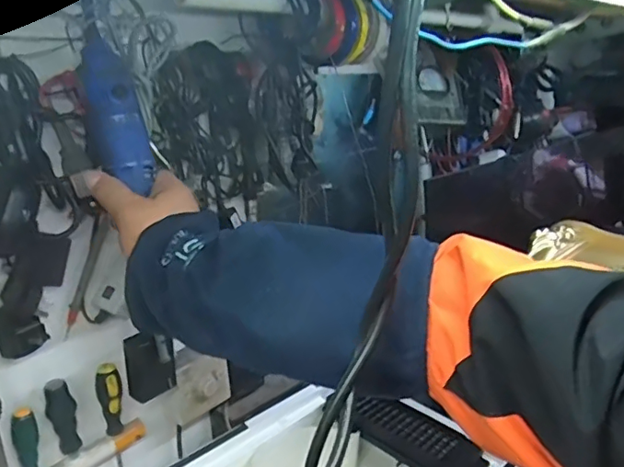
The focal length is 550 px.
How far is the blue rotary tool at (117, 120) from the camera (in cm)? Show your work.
Edge pixels: (91, 24), (141, 195)
Real size parallel to the image plane ≈ 16.0 cm
Size in pixels = √((141 − 91)² + (195 − 24)²) = 178 px
Distance = focal length × real size / size in pixels = 550 × 16.0 / 178 = 49.4 cm
